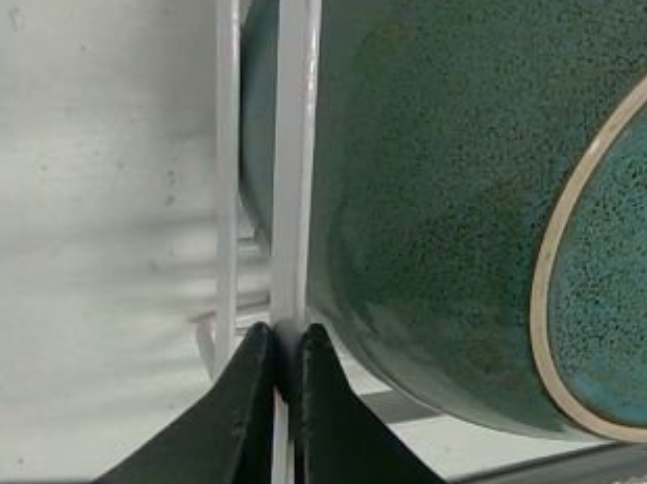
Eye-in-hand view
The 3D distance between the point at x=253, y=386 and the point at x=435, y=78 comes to 5.9cm.
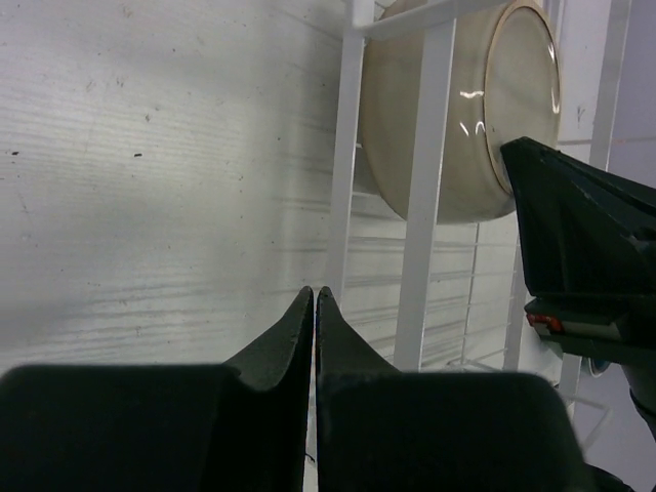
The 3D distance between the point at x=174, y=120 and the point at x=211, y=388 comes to 18.8cm.
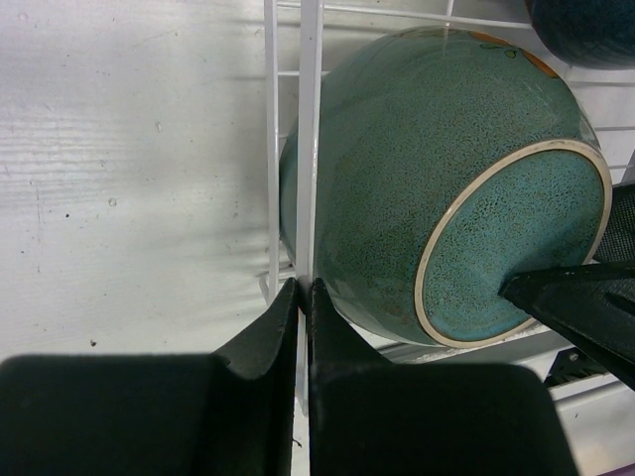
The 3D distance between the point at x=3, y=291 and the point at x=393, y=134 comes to 21.8cm.
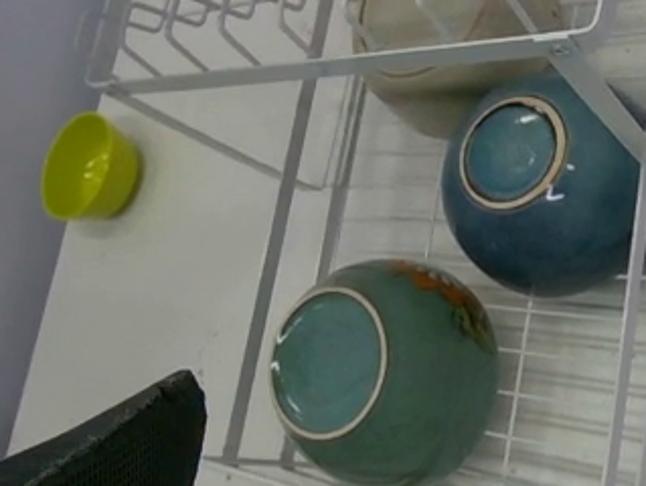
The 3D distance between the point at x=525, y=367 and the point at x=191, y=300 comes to 34.7cm.
